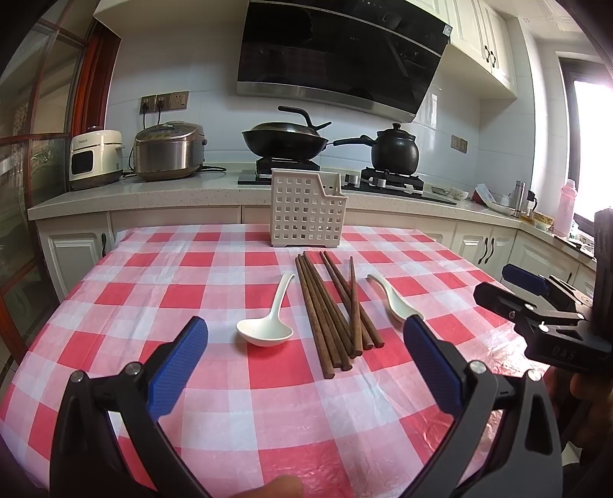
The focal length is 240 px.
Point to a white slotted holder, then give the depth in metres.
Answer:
(304, 208), 0.446 metres

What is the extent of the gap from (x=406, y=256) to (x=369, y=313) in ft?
0.819

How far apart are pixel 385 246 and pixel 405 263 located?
98mm

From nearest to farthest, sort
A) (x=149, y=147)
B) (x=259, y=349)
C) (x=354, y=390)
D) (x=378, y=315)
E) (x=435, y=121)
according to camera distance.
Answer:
(x=354, y=390), (x=259, y=349), (x=378, y=315), (x=149, y=147), (x=435, y=121)

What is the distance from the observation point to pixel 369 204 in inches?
24.16

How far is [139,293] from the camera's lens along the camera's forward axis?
26.7 cm

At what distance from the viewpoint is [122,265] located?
1.062ft

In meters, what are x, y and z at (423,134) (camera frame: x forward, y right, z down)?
(1.186, 0.723, -0.723)

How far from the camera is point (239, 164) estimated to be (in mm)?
1041

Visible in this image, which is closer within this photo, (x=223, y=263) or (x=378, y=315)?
(x=378, y=315)

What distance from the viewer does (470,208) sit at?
0.795 m

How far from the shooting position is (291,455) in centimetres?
12.0

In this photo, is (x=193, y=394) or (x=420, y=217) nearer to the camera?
(x=193, y=394)

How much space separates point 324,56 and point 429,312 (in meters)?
1.030

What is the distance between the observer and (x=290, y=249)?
46.5cm

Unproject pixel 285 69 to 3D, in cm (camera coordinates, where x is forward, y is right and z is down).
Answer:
(78.0, -8.6, -77.6)

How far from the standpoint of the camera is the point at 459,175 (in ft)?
4.427

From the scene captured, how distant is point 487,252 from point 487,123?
3.570ft

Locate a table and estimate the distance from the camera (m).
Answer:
[214,387], 0.168 m
